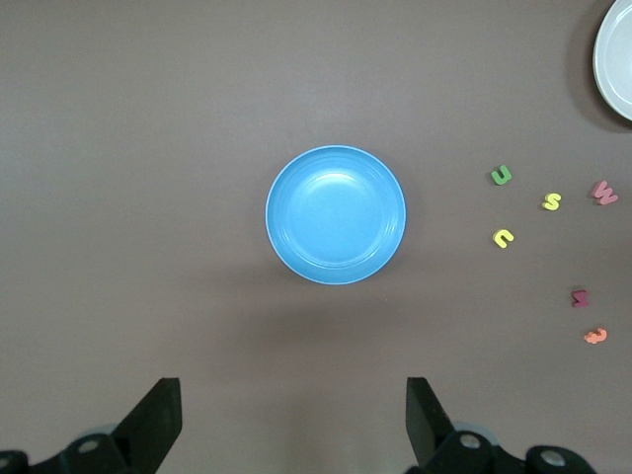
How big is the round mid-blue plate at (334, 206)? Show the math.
Physical span ≈ 19.6 cm
Opposite edges: (266, 214), (405, 214)
Apparent span = 405 − 266 = 139 px
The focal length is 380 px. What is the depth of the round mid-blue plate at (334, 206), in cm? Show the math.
Distance = focal length × physical span ÷ apparent span = 380 × 19.6 ÷ 139 = 53.6 cm
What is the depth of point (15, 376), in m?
0.609
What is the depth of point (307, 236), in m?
0.561
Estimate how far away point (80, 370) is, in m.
0.607
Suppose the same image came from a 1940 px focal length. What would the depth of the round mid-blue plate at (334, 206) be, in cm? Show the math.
Distance = focal length × physical span ÷ apparent span = 1940 × 19.6 ÷ 139 = 273.6 cm
